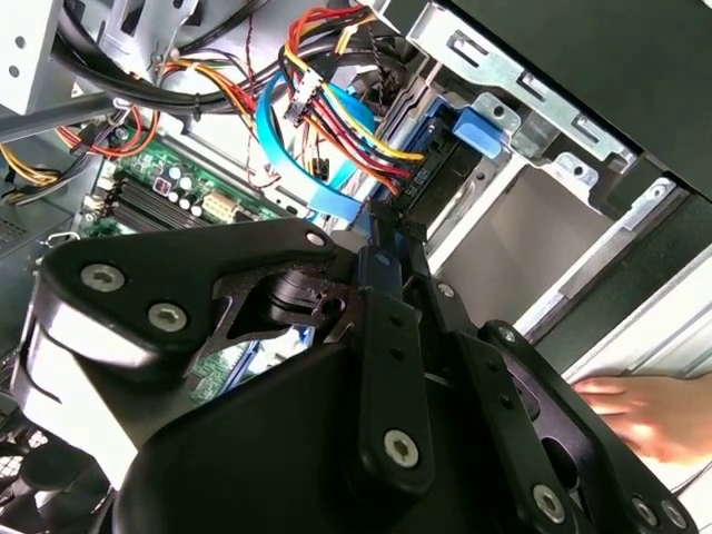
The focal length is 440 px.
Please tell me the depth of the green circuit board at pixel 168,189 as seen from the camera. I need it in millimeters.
The green circuit board at pixel 168,189 sits about 311 mm away.
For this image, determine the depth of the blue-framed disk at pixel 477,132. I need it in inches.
5.7 in from the camera.
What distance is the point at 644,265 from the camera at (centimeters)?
Roughly 15.2 cm.
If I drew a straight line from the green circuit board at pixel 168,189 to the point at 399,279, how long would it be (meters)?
About 0.249 m apart.
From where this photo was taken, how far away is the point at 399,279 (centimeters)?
11.7 cm, roughly.
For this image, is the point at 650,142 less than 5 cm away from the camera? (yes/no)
No
